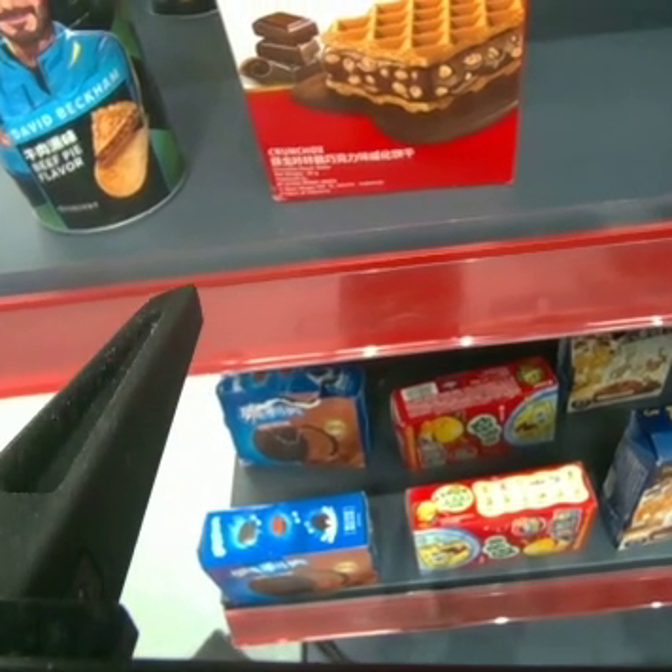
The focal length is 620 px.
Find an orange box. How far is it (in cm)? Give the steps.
Location: (486, 520)
Edges: (414, 531), (595, 503)
Size in pixels = √((595 − 414)² + (531 − 503)²) = 183 px
Physical size ≈ 14.2 cm
Depth = focal length × physical size ÷ size in pixels = 620 × 14.2 ÷ 183 = 48.1 cm
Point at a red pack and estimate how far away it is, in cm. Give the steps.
Location: (476, 414)
Edges: (396, 432), (556, 396)
Size in pixels = √((556 − 396)² + (432 − 396)²) = 164 px
Physical size ≈ 14.9 cm
Depth = focal length × physical size ÷ size in pixels = 620 × 14.9 ÷ 164 = 56.3 cm
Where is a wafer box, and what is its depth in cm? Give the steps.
Location: (380, 78)
Edges: (248, 100), (518, 100)
Size in pixels = 518 − 248 = 270 px
Physical size ≈ 9.4 cm
Depth = focal length × physical size ÷ size in pixels = 620 × 9.4 ÷ 270 = 21.6 cm
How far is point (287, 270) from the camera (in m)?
0.229
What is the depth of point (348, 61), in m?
0.202
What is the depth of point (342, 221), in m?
0.236
